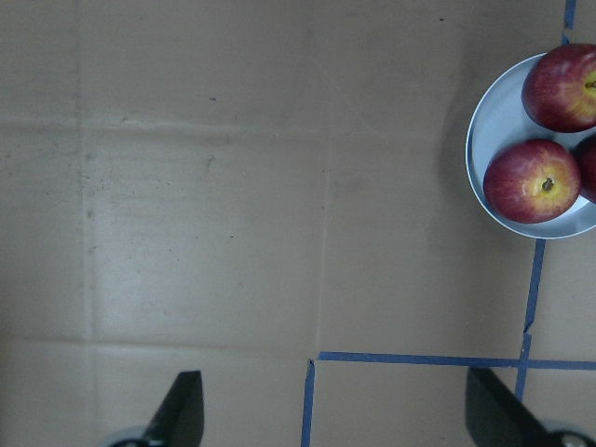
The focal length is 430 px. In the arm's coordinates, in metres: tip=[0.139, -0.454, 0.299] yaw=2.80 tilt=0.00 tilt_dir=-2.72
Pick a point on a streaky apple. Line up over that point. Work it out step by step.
Streaky apple: at (531, 183)
Where the gripper would land: (312, 252)
Offset right in the picture ≈ 0.194 m
Offset up in the picture ≈ 0.069 m
Picture right, in the arm's axes = (cos(yaw), sin(yaw)) = (cos(2.80), sin(2.80)) = (-0.942, 0.335)
Picture up, in the arm's axes = (-sin(yaw), cos(yaw)) = (-0.335, -0.942)
Move = offset right × picture right + offset up × picture up = 0.194 × (-0.942, 0.335) + 0.069 × (-0.335, -0.942) = (-0.206, 0.000) m
Goal = tip + move = (0.139, -0.454) + (-0.206, 0.000) = (-0.067, -0.454) m
Length of the move = √((-0.206)² + 0.000²) = 0.206 m
Lined up already (within 0.02 m)? 0.206 ≥ 0.02, so no
